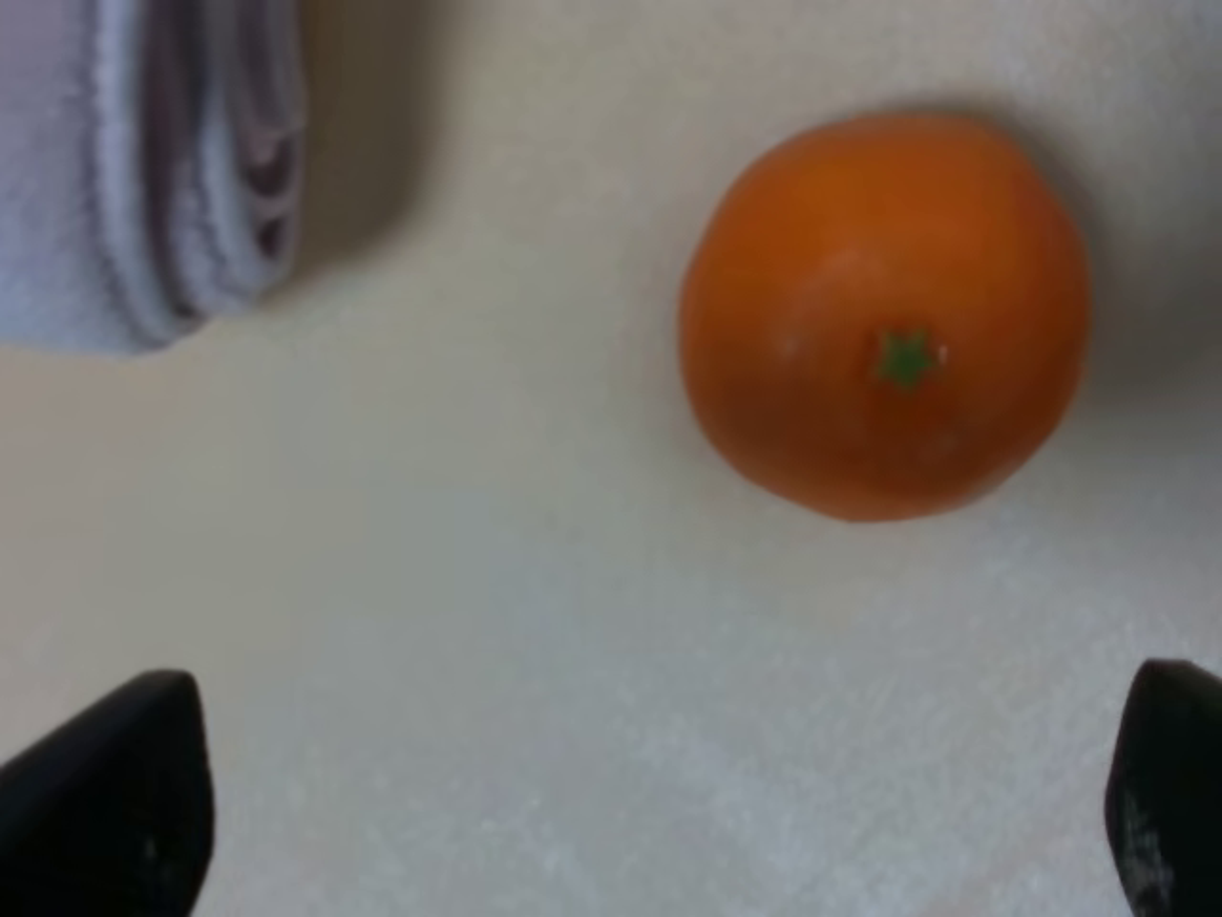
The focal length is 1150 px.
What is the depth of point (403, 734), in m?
0.27
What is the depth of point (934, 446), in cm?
19.7
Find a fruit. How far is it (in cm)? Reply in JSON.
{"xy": [884, 316], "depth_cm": 19.3}
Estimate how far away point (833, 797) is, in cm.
27.3
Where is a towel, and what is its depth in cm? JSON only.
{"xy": [155, 113], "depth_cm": 17.1}
